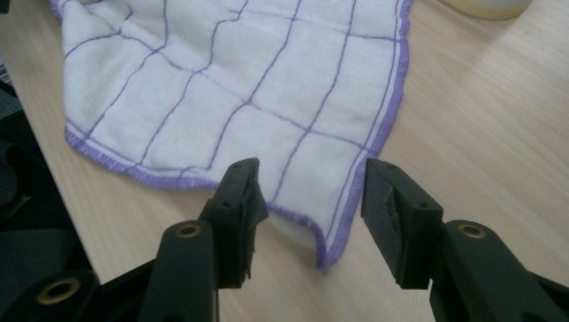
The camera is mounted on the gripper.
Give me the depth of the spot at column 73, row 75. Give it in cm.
19.4
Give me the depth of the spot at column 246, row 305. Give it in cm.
13.9
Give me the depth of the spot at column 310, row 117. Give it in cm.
18.7
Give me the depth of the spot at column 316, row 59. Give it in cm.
20.9
